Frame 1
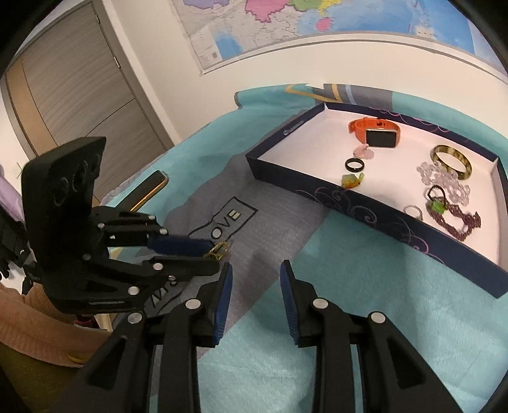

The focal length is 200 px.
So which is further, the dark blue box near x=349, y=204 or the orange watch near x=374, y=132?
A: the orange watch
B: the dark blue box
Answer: A
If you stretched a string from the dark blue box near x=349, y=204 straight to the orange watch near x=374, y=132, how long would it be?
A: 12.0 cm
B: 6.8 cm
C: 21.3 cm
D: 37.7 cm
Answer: A
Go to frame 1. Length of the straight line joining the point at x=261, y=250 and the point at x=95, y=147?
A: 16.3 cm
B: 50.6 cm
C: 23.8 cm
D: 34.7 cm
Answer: A
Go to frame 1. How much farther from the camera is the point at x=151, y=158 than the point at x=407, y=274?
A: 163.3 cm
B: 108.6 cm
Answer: B
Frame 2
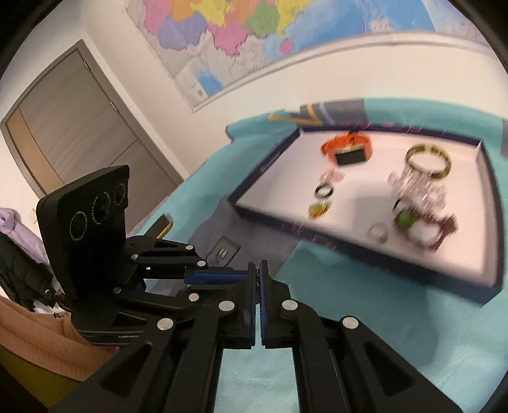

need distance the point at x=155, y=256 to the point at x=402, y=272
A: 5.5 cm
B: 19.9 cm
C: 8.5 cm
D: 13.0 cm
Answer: B
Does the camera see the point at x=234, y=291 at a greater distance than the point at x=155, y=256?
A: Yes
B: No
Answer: B
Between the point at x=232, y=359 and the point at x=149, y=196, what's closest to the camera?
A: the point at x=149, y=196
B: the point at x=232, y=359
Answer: B
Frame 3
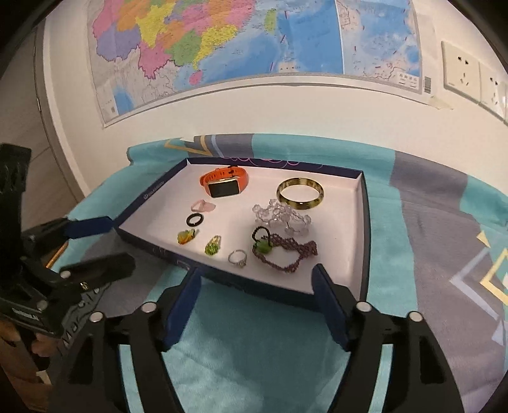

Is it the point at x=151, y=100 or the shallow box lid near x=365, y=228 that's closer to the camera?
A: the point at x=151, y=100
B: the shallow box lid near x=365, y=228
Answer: B
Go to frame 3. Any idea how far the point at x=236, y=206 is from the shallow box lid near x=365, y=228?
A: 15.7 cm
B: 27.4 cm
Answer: A
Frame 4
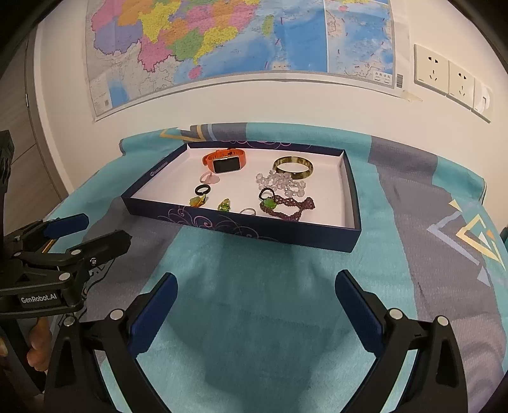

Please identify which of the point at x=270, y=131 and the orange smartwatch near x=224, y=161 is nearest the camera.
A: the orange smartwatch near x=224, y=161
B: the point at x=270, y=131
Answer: A
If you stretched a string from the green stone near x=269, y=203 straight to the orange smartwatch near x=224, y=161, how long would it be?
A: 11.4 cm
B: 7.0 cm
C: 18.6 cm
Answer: A
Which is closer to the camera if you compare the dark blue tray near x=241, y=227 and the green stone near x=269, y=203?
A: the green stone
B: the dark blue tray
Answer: B
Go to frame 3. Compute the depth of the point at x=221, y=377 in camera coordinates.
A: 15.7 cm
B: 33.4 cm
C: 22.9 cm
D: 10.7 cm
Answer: D
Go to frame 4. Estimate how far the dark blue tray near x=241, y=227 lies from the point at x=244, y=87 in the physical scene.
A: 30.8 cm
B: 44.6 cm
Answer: A
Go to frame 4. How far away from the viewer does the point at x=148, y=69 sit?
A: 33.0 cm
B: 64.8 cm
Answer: A
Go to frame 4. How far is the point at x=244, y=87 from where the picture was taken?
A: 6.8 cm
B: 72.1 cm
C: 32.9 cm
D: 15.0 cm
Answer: C
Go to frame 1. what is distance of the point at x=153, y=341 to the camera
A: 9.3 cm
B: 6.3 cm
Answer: B
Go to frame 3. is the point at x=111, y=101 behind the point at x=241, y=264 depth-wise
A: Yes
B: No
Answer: A
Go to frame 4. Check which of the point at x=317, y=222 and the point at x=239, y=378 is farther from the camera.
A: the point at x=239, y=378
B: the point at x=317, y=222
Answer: B
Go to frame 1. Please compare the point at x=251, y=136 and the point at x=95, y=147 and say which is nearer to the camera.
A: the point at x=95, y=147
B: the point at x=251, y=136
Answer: A
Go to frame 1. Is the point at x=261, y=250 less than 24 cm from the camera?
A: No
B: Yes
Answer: B
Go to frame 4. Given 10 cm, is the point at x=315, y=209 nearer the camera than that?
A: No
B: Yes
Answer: A
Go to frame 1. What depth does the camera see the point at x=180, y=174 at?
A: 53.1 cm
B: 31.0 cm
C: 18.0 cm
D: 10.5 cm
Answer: B
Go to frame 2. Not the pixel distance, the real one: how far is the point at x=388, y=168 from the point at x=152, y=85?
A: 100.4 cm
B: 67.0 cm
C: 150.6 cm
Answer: A
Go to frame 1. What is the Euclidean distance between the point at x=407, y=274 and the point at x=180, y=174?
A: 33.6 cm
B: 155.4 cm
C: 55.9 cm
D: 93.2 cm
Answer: A
